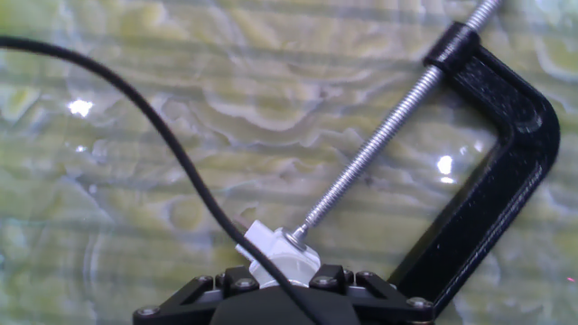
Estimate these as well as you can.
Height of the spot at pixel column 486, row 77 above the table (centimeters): 1.6
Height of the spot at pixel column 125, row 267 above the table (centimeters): 0.0
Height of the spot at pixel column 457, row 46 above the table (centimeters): 2.7
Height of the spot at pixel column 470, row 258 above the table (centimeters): 1.6
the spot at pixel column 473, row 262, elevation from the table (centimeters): 1.6
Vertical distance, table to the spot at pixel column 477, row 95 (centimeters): 1.6
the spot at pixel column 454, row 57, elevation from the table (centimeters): 2.6
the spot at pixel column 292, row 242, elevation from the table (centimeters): 3.1
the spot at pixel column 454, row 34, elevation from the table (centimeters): 2.4
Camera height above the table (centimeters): 33.7
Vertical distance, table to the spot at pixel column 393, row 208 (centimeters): 0.0
